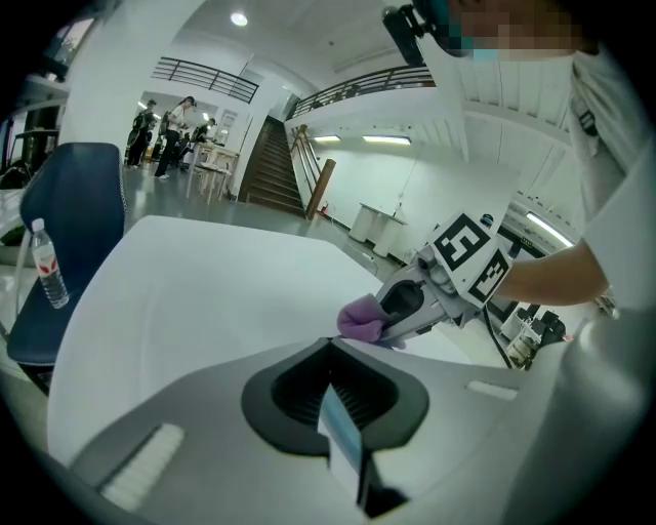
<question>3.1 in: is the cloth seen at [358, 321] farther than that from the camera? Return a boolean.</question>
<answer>true</answer>
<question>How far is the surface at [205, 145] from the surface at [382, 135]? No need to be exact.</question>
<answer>299 cm</answer>
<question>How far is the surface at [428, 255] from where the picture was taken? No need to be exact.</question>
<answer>17 cm</answer>
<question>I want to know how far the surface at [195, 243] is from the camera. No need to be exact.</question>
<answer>25 cm</answer>
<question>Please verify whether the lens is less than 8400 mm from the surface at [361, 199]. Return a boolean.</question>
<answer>true</answer>
